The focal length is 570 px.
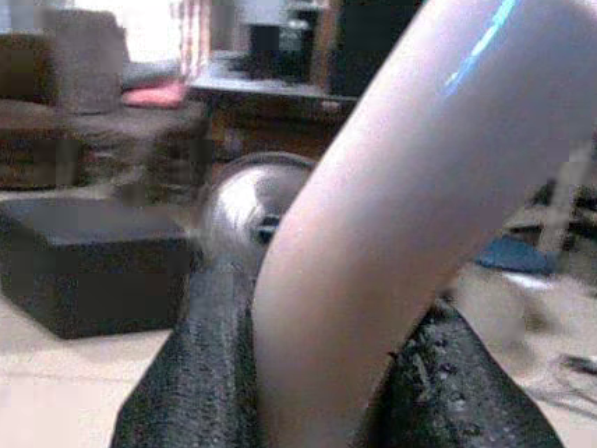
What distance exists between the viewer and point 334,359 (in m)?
0.070

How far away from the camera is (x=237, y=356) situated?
6.8 centimetres

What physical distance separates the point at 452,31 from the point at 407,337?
0.036 meters

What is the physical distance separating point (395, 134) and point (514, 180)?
14mm

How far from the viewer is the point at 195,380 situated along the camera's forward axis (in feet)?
0.203

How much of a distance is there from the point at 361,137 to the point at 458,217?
15 mm

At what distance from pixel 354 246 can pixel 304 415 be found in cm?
2.4

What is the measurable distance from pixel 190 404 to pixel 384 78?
4.4 centimetres

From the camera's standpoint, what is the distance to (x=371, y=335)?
0.226 feet

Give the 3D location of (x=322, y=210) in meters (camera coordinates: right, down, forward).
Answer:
(0.003, -0.002, 0.069)

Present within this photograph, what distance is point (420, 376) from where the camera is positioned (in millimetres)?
69

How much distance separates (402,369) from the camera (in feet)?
0.232

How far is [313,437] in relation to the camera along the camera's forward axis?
0.074 m

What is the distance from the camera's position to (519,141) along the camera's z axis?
6.5 cm

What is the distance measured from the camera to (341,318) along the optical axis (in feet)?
0.225

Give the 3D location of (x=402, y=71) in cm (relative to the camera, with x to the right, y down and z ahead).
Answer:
(1.2, -1.8, 6.8)

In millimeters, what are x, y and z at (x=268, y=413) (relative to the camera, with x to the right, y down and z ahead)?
(-4, 26, 75)

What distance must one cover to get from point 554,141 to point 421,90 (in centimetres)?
1.6
